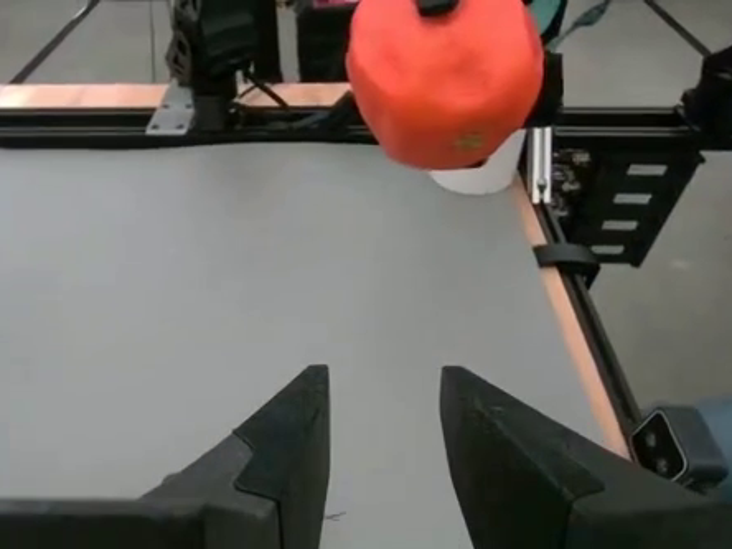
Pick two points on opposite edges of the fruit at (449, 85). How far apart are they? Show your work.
Actual size: about 6.7 cm
Edge pixels: (350, 85), (541, 85)
Apparent size = 541 - 350 = 191 px
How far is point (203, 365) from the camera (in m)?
0.424
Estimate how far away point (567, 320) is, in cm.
45.8
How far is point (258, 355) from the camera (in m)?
0.431
